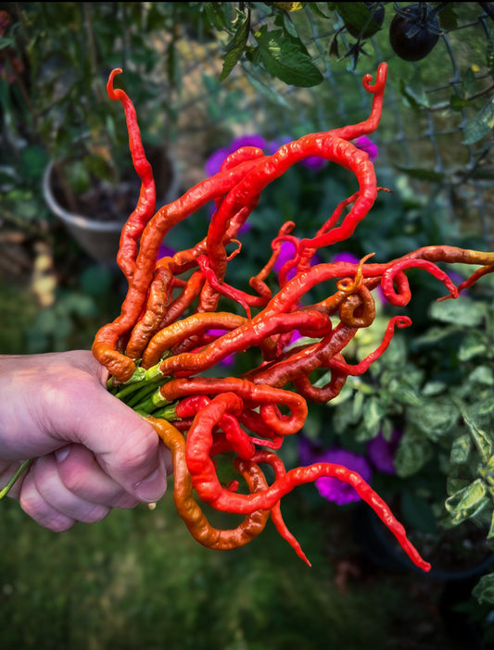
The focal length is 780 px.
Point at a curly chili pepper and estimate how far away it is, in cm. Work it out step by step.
Pixel: (280, 483)
Opposite edges: (187, 443), (428, 565)
Apparent size = sqrt((428 - 187)^2 + (565 - 443)^2) = 270 px
Actual size: about 17.7 cm
Distance = focal length * actual size / apparent size = 780 * 17.7 / 270 = 51.1 cm
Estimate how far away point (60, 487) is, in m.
0.62
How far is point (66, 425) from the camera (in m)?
0.56
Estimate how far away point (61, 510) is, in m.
0.64
